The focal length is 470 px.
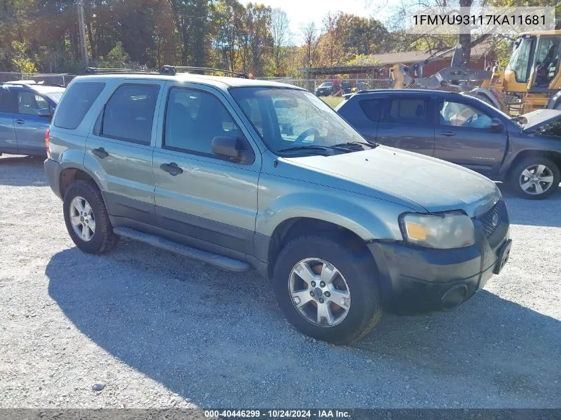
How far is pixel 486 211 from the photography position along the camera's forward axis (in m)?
3.49

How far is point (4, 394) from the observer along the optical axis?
9.53ft

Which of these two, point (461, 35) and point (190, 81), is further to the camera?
point (461, 35)

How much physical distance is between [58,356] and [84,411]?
715mm

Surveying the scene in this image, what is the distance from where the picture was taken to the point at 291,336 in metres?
3.61

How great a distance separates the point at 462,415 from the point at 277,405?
1091 mm

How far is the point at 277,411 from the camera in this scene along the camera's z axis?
9.09ft

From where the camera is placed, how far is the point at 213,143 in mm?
3678

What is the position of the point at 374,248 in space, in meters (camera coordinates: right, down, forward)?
(0.62, 0.26, 3.11)

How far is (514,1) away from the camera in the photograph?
23672mm

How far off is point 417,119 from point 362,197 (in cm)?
569

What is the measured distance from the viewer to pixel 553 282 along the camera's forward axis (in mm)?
4578

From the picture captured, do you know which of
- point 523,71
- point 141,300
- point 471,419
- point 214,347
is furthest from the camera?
point 523,71

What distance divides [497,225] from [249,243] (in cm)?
194

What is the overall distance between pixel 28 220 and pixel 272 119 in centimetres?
436

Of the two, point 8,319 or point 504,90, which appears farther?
point 504,90

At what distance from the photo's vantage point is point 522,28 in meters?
23.2

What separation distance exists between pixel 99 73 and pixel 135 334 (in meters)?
3.28

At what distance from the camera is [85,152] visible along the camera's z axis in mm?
4883

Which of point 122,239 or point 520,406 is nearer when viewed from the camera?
point 520,406

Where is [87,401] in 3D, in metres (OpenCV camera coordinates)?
(-1.17, 1.17, 2.85)

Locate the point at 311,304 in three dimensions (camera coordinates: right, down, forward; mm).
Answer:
(236, 713, 3525)

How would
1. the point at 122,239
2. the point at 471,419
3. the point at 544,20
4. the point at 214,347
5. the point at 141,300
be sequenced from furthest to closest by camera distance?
the point at 544,20, the point at 122,239, the point at 141,300, the point at 214,347, the point at 471,419
